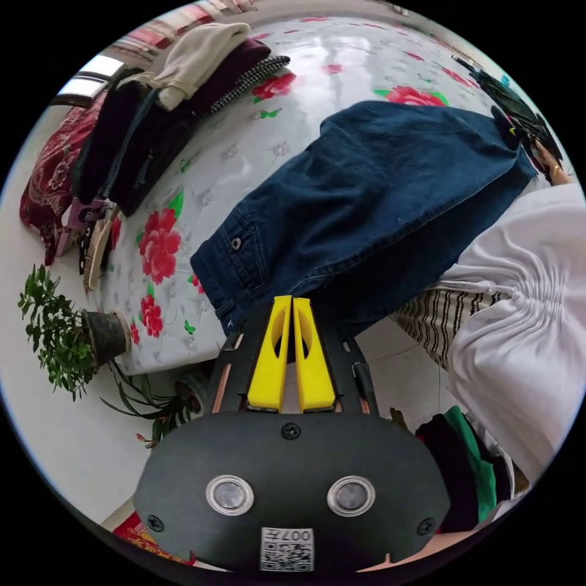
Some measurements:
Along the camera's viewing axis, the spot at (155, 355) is 0.43 meters out.
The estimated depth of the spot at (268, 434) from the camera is 0.05 meters.
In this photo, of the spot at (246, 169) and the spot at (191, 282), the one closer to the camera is the spot at (246, 169).
